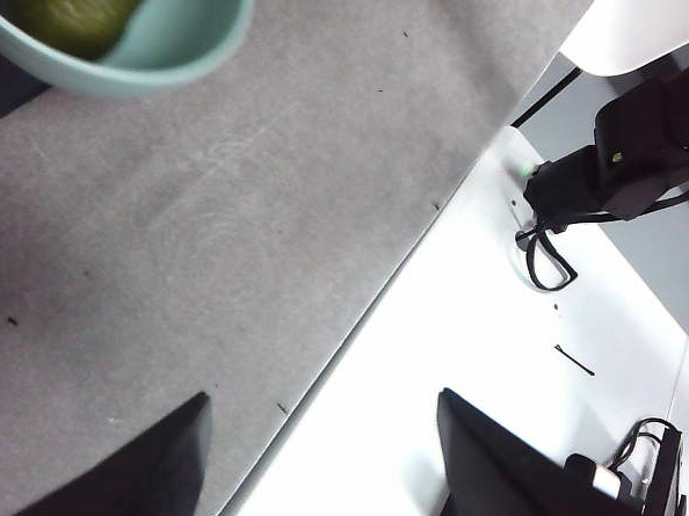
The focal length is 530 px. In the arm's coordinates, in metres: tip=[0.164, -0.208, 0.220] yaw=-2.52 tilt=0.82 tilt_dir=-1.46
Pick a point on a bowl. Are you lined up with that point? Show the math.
Bowl: at (157, 52)
Where the gripper would land if lowered vertically: (160, 440)
Gap right in the image ≈ -0.034 m
Gap up in the image ≈ 0.197 m
Image right, in the arm's axes = (cos(yaw), sin(yaw)) = (cos(-2.52), sin(-2.52)) = (-0.813, -0.582)
Image up, in the arm's axes = (-sin(yaw), cos(yaw)) = (0.582, -0.813)
Move = gap right · image right + gap up · image up = -0.034 · (-0.813, -0.582) + 0.197 · (0.582, -0.813) = (0.142, -0.140) m
Target = tip + move = (0.164, -0.208) + (0.142, -0.140) = (0.306, -0.348) m
Distance to move = √(0.142² + (-0.140)²) = 0.199 m
Lined up (within 0.02 m)? 0.199 ≥ 0.02, so no
